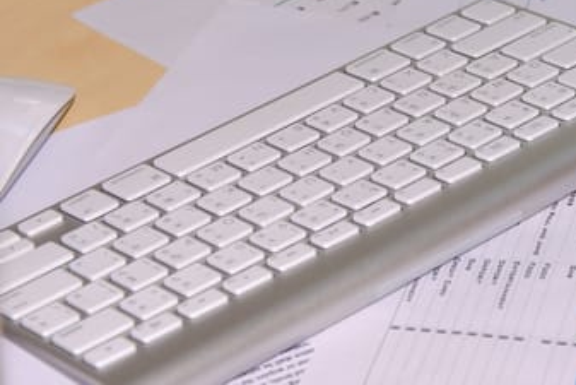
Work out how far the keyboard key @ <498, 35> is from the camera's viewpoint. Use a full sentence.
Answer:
The z-distance from the camera to the keyboard key @ <498, 35> is 108.6 cm.
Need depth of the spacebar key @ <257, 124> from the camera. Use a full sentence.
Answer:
The camera sees the spacebar key @ <257, 124> at a depth of 104.4 cm.
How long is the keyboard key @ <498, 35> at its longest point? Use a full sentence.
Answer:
The estimated length of the keyboard key @ <498, 35> is 3.8 cm.
